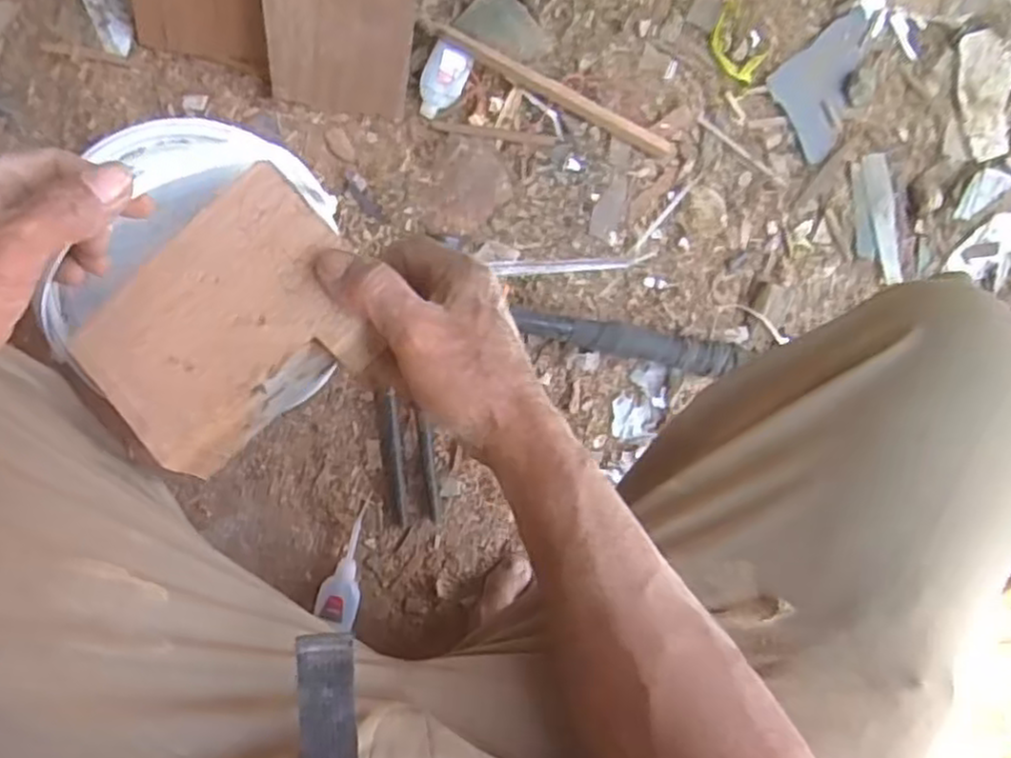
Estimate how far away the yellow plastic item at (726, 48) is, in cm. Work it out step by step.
Edge pixels: (713, 24), (756, 83)
Physical span ≈ 6.1 cm
Span in the image = √((756 - 713)² + (83 - 24)²) = 73 px
Focal length ≈ 760 px
Depth = focal length × physical span / span in the image = 760 × 6.1 / 73 = 63.5 cm
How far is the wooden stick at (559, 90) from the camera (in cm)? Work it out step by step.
Edge pixels: (417, 21), (674, 155)
Physical span ≈ 23.9 cm
Span in the image = √((674 - 417)² + (155 - 21)²) = 290 px
Depth = focal length × physical span / span in the image = 760 × 23.9 / 290 = 62.6 cm
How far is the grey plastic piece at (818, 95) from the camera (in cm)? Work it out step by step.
Edge pixels: (858, 6), (809, 164)
Physical span ≈ 14.2 cm
Span in the image = √((858 - 809)² + (164 - 6)²) = 165 px
Depth = focal length × physical span / span in the image = 760 × 14.2 / 165 = 65.4 cm
